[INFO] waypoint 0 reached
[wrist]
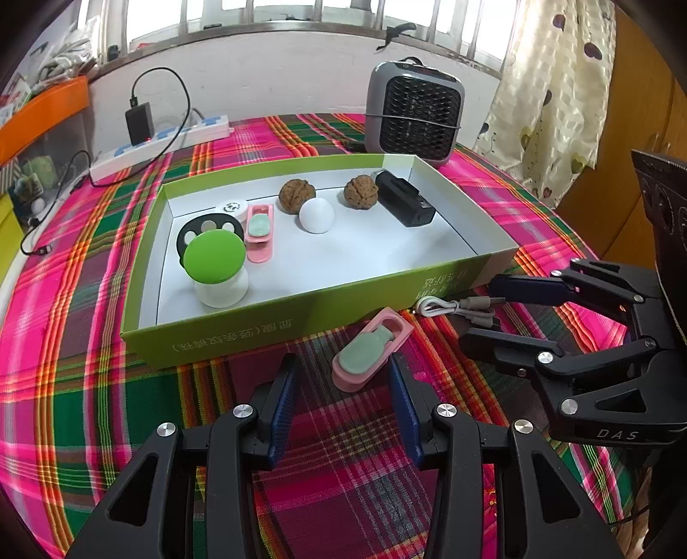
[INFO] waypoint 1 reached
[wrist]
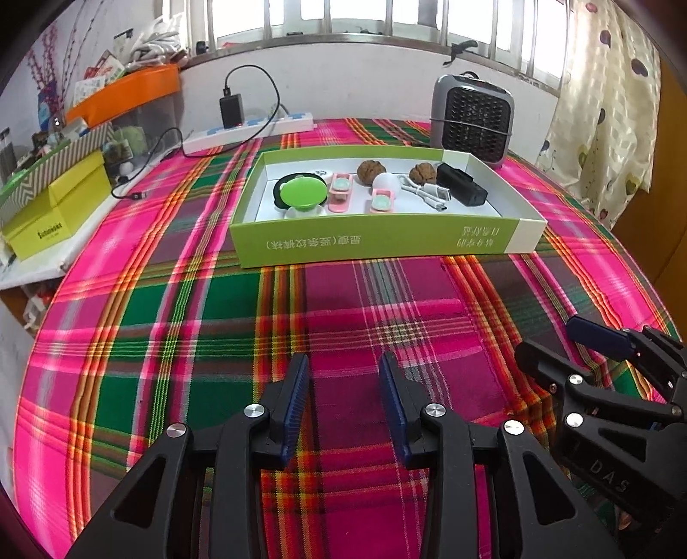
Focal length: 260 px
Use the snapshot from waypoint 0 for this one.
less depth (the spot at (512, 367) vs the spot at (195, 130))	the spot at (512, 367)
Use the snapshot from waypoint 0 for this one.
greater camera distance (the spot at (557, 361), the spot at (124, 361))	the spot at (124, 361)
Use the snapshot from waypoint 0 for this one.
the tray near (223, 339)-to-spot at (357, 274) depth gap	58 millimetres
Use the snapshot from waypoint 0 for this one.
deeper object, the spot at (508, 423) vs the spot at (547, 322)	the spot at (547, 322)
